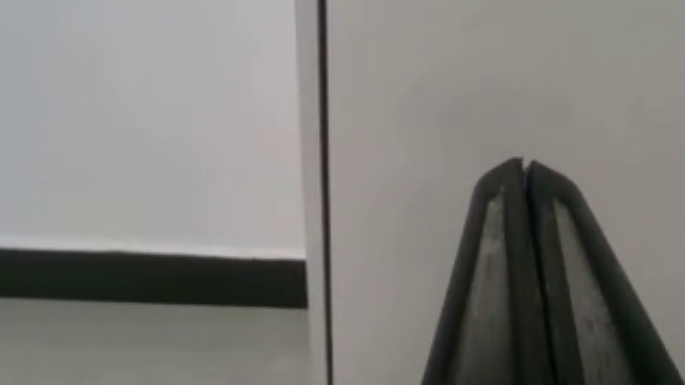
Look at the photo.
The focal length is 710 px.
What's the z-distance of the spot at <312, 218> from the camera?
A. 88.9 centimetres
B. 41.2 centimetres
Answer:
B
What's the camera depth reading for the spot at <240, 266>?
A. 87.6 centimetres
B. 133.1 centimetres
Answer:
A
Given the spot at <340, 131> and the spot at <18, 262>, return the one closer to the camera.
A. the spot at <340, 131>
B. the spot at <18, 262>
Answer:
A
